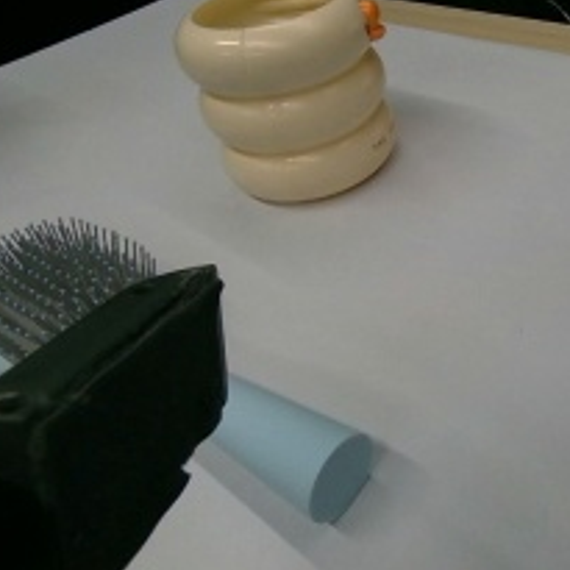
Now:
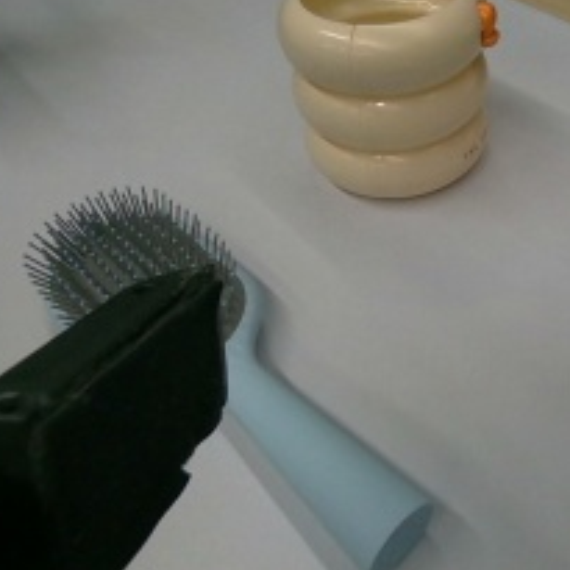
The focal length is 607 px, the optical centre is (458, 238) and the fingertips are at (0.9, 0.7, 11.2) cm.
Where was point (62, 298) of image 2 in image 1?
out of view
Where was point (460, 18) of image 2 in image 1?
[344, 14]
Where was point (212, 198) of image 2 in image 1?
[133, 227]
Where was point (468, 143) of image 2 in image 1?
[376, 135]
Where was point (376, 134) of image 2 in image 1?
[283, 134]
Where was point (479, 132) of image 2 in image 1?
[386, 124]
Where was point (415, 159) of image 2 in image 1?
[327, 157]
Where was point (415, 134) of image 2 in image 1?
[322, 130]
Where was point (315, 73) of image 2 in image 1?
[215, 82]
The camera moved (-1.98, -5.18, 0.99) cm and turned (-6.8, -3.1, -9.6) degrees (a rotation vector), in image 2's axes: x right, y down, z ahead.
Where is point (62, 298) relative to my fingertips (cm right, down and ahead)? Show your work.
Match in image 1: out of view, so can't triangulate
Depth by eye ≈ 26.7 cm
Right of the camera ≈ -17.6 cm
Down from the camera ≈ 2.7 cm
From the fingertips = (right, down, depth) - fingertips = (-17.6, 2.7, 26.7) - (0.9, 0.7, 11.2) = (-18.5, 2.0, 15.5) cm
Is that point where the fingertips would close? no
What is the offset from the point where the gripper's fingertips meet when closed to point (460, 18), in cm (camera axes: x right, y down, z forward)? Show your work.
Match in image 1: (344, 14)
Lens distortion: small
With the camera's turn undone = (344, 14) rotated by (6.8, 3.1, 9.6) degrees = (419, -84)
Disparity in y = -84 - 18 = -102 px
Pixels from centre = -84 - 238 = -322 px
Depth = (focal length · move down - pixels from centre · move ahead) / disparity = (607 · (-5.18) - (-322) · 0.99) / (-102) = (-3144.26 - (-318.78)) / (-102) = -2825.48 / (-102) = 27.7 cm
Right of the camera = (x - centre x) · depth / focal length = (460 - 458) · 27.7 / 607 = 0.1 cm
Down from the camera = (y - centre y) · depth / focal length = (18 - 238) · 27.7 / 607 = -10.0 cm
From the fingertips = (right, down, depth) - fingertips = (0.1, -10.0, 27.7) - (0.9, 0.7, 11.2) = (-0.8, -10.7, 16.5) cm
Is that point where the fingertips would close? no
